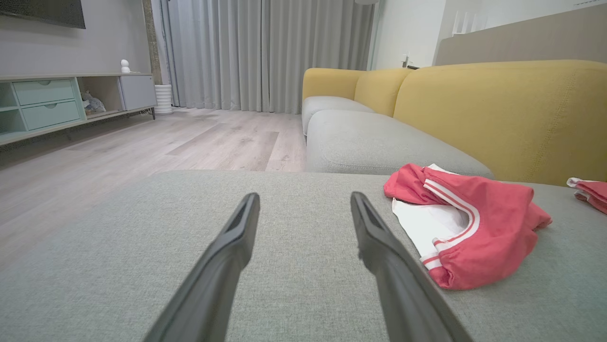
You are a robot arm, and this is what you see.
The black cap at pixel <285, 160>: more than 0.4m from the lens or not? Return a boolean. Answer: I can't see the black cap here.
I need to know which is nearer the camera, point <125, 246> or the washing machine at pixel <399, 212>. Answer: I can't spot any washing machine.
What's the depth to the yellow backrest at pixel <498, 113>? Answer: approx. 0.774m
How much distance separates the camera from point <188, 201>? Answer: approx. 0.348m
